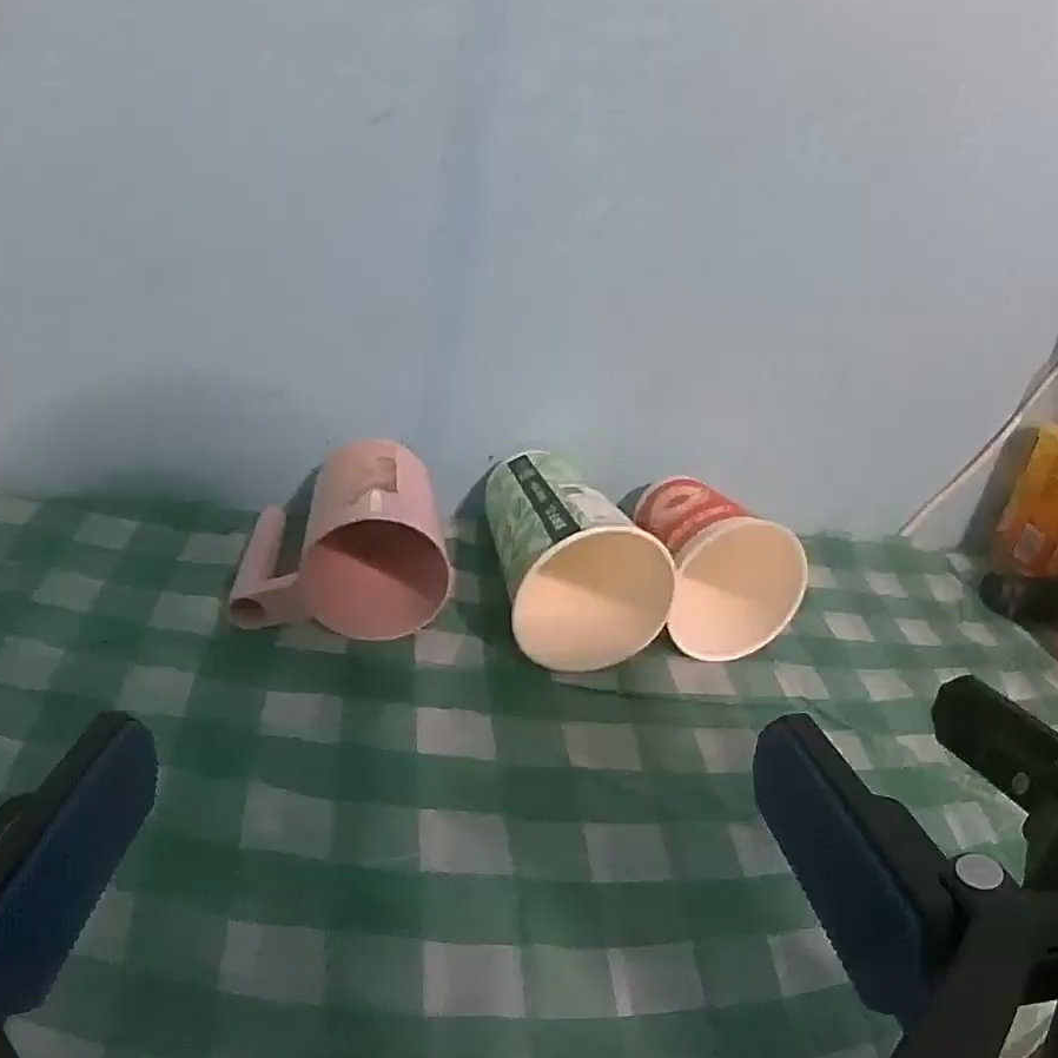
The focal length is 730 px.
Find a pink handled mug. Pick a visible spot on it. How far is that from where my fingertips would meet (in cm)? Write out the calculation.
Where the fingertips would meet: at (449, 696), depth ≈ 13.1 cm
Pink handled mug: at (374, 559), depth ≈ 38.8 cm
Ahead = object depth - fingertip depth = 38.8 - 13.1 = 25.7 cm
Right of the fingertips ≈ -4.1 cm
Down from the fingertips ≈ -0.7 cm
Straight-line distance = √(ahead² + right² + down²) = √(25.7² + (-4.1)² + (-0.7)²) = 26.0 cm
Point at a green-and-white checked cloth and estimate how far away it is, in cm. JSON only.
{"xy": [445, 937], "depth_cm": 23.1}
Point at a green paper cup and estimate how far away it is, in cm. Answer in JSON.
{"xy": [589, 586], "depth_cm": 38.6}
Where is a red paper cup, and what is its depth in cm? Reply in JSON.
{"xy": [740, 564], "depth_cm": 41.9}
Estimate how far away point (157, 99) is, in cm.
32.0
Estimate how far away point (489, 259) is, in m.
0.394
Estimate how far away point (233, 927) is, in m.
0.220
